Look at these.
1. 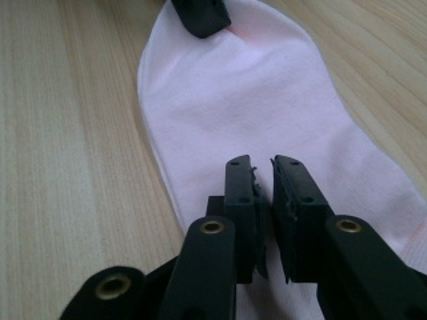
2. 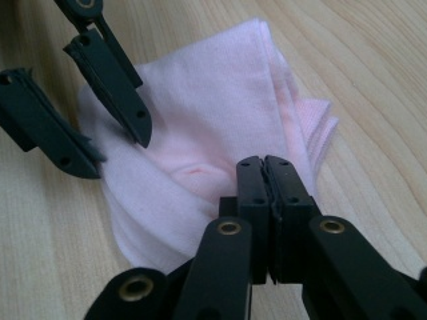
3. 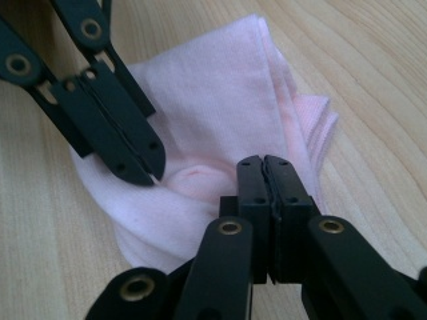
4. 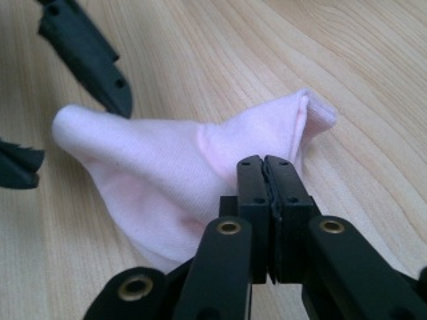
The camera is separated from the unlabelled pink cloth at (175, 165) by 90mm.
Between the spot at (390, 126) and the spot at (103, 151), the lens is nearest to the spot at (103, 151).
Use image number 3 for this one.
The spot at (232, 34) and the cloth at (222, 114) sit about 27mm from each other.
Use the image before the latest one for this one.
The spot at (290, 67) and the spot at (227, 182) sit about 82mm from each other.
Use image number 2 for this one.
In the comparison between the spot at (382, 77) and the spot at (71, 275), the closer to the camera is the spot at (71, 275).
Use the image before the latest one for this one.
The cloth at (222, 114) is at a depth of 99mm.
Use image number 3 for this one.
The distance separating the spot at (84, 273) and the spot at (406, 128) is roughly 152mm.
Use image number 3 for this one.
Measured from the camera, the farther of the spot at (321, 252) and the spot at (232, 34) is the spot at (232, 34).
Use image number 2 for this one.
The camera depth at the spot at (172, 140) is 106mm.
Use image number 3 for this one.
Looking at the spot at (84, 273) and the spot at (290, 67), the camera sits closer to the spot at (84, 273).
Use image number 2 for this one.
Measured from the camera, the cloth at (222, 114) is 96mm away.
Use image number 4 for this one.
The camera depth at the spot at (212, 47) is 175mm.
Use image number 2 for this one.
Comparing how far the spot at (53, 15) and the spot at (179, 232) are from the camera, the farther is the spot at (53, 15).
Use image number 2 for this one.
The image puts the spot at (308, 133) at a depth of 110mm.
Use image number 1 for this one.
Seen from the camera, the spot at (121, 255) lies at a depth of 105mm.
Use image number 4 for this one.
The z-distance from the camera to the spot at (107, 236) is 121mm.
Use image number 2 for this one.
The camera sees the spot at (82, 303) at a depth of 101mm.
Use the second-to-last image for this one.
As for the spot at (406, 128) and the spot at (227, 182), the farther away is the spot at (406, 128).
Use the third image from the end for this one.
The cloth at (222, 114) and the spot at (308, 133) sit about 37mm from each other.
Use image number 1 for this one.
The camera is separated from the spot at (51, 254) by 106mm.
